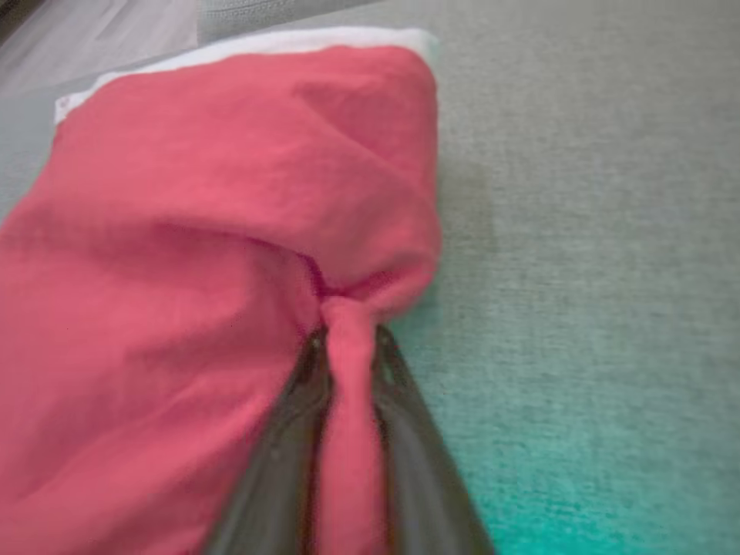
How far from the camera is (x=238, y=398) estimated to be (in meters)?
0.084

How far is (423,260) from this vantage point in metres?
0.103

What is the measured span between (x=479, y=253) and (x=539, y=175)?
0.038 metres

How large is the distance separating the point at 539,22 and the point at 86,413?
240 mm

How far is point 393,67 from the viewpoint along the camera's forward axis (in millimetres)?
105

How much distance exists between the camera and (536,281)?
0.114m

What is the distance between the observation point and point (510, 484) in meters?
0.088

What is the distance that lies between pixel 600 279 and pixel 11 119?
0.404 metres

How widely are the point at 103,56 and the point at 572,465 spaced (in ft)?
6.148

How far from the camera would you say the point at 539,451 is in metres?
0.091

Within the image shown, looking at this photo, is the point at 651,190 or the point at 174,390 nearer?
the point at 174,390

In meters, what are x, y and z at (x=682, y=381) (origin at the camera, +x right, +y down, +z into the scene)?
(0.076, 0.026, 0.094)

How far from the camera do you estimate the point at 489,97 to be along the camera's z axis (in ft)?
0.540

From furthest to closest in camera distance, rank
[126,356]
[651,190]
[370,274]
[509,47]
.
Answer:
[509,47]
[651,190]
[370,274]
[126,356]

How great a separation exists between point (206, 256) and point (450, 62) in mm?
154

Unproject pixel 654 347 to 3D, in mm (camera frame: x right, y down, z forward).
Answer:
(72, 18, 99)

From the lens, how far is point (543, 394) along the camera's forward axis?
0.097m

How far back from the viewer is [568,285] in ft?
0.367

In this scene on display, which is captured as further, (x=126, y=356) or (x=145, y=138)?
(x=145, y=138)

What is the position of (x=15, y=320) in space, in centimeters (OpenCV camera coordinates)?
(-9.4, 1.1, 9.2)

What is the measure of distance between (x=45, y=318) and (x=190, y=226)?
1.85 inches

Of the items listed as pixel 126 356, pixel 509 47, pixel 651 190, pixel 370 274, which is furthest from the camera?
pixel 509 47
